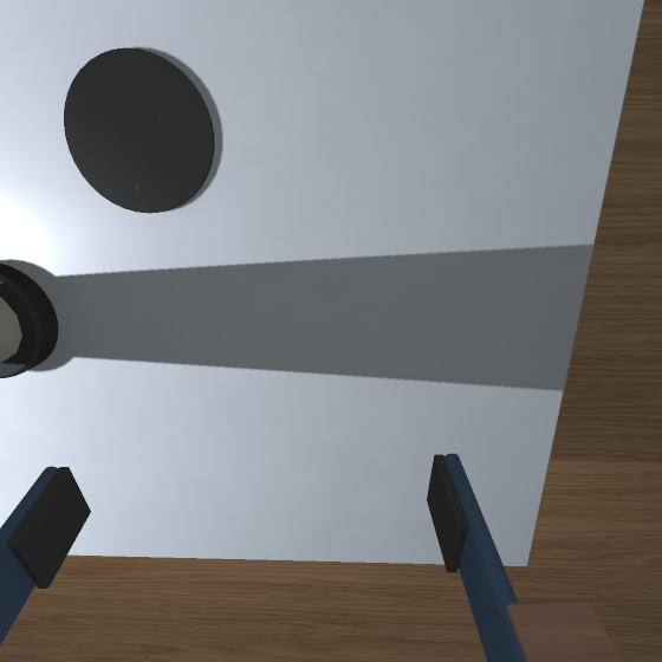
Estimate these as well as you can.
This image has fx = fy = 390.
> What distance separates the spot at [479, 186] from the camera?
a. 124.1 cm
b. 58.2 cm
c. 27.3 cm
c
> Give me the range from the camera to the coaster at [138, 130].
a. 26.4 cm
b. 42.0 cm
a
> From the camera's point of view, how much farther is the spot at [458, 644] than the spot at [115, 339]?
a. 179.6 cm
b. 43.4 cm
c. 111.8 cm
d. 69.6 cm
c
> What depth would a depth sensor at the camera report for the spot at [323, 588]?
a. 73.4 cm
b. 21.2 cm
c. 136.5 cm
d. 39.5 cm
c
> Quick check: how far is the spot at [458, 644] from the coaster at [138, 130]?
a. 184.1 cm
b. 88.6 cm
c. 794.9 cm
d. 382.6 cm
a
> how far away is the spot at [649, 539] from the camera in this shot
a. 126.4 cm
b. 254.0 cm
a
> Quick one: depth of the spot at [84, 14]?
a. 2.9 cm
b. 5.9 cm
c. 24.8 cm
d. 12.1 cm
c
